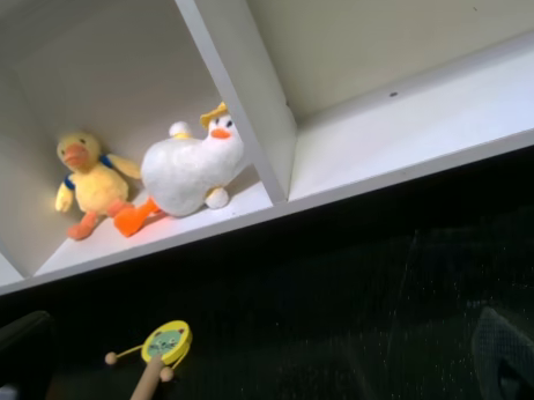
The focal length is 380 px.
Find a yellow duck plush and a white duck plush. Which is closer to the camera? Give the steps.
Yellow duck plush: at (94, 184), depth ~ 46.7 cm
White duck plush: at (188, 165), depth ~ 34.7 cm
Comparison: 34.7 < 46.7
Closer to the camera: white duck plush
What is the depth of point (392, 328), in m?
0.276
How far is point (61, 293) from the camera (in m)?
0.569
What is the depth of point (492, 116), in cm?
28.5
